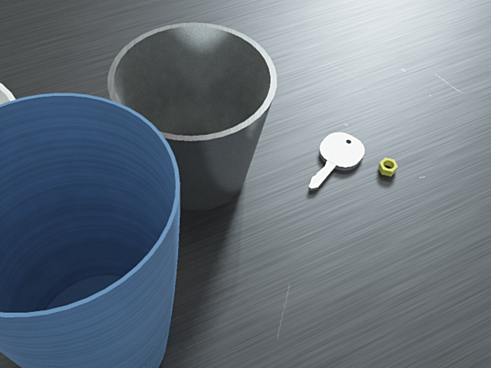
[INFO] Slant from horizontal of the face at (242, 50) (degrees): 80°
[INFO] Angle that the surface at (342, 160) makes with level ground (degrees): 0°
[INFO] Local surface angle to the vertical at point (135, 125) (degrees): 3°
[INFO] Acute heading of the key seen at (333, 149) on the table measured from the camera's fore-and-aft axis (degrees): 34°
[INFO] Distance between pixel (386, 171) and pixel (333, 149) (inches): 1.4 in
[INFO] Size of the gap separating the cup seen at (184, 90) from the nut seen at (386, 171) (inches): 3.1 in
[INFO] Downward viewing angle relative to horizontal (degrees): 53°
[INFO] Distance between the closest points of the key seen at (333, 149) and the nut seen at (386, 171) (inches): 0.4 in
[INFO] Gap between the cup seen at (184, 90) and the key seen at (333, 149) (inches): 1.5 in
